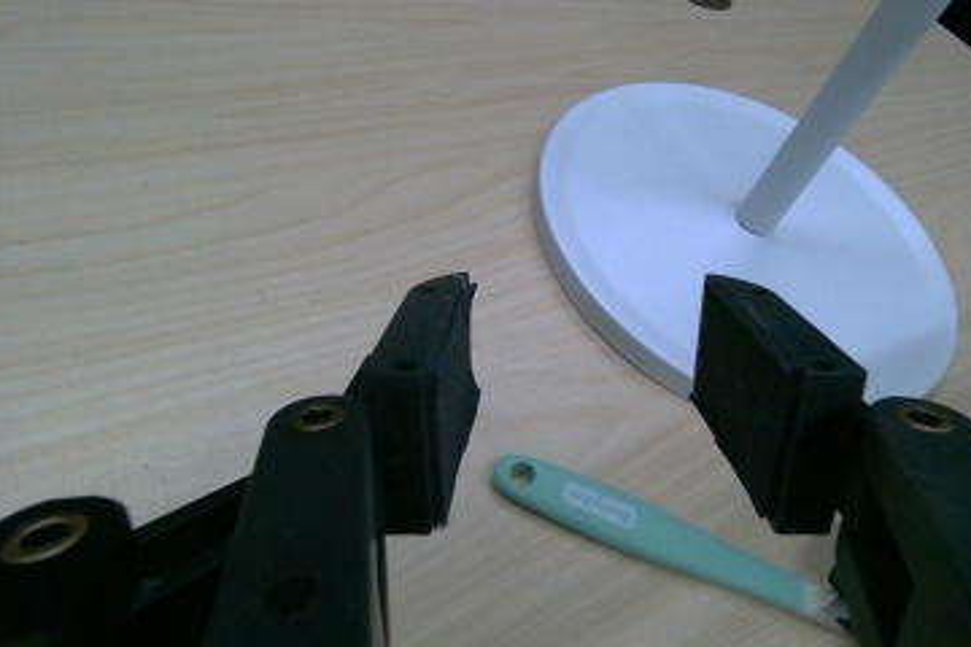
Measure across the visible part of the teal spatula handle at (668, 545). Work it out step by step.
True span ≈ 1.4 cm
Edge pixels: (661, 564), (679, 521)
Span in pixels = sqrt((679 - 661)^2 + (564 - 521)^2) = 47 px
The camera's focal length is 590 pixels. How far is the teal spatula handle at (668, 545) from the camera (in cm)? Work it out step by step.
Distance from the camera = focal length * true span / span in pixels = 590 * 1.4 / 47 = 17.6 cm
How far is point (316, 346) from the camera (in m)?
0.199
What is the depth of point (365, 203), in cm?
24.0
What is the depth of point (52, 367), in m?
0.174
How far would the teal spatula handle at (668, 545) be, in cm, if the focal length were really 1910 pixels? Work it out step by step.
Distance from the camera = focal length * true span / span in pixels = 1910 * 1.4 / 47 = 56.9 cm
